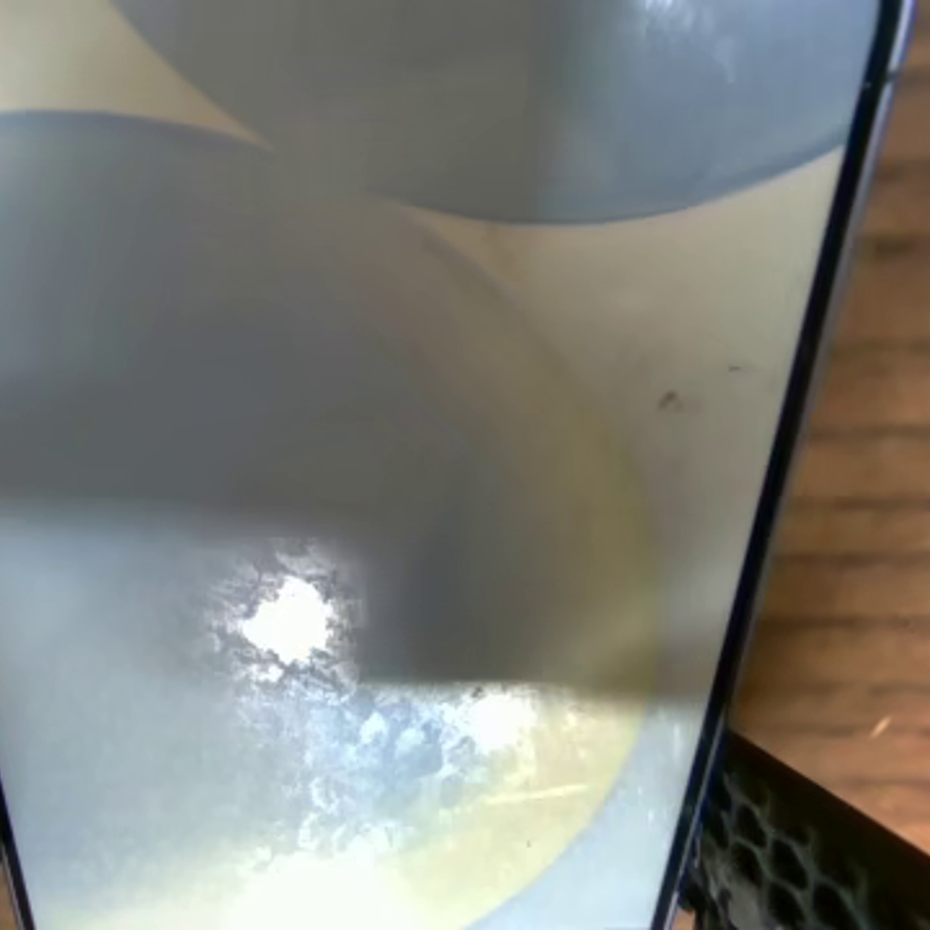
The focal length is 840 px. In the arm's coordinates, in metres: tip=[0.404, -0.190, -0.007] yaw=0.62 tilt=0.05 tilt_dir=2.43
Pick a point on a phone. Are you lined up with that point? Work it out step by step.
Phone: pixel (352, 272)
Going straight down, the gripper lands at: (350, 763)
Error right in the picture ≈ -0.001 m
Error up in the picture ≈ 0.056 m
Picture right, in the arm's axes = (cos(yaw), sin(yaw)) = (cos(0.62), sin(0.62)) = (0.814, 0.581)
Picture up, in the arm's axes = (-sin(yaw), cos(yaw)) = (-0.581, 0.814)
Move = error right * picture right + error up * picture up = -0.001 * (0.814, 0.581) + 0.056 * (-0.581, 0.814) = (-0.033, 0.045) m
New position = tip + move = (0.404, -0.190) + (-0.033, 0.045) = (0.371, -0.145) m
Distance to move = sqrt((-0.033)^2 + 0.045^2) = 0.056 m
Lined up (within 0.02 m)? 0.056 >= 0.02, so no
